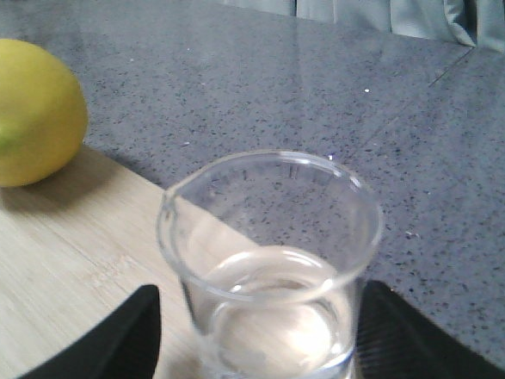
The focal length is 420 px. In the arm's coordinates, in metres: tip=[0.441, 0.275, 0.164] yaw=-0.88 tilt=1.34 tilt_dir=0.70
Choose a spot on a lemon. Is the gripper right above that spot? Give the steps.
Lemon: pixel (37, 116)
Where the gripper would land: (272, 357)
Offset right in the image ~ -0.089 m
Offset up in the image ~ 0.084 m
Image right, in the arm's axes = (cos(yaw), sin(yaw)) = (cos(-0.88), sin(-0.88)) = (0.637, -0.771)
Image up, in the arm's axes = (-sin(yaw), cos(yaw)) = (0.771, 0.637)
Move = offset right * image right + offset up * image up = -0.089 * (0.637, -0.771) + 0.084 * (0.771, 0.637) = (0.008, 0.122) m
Goal = tip + move = (0.441, 0.275) + (0.008, 0.122) = (0.449, 0.397) m
Distance to move = sqrt(0.008**2 + 0.122**2) = 0.122 m
Lined up (within 0.02 m)? 0.122 >= 0.02, so no
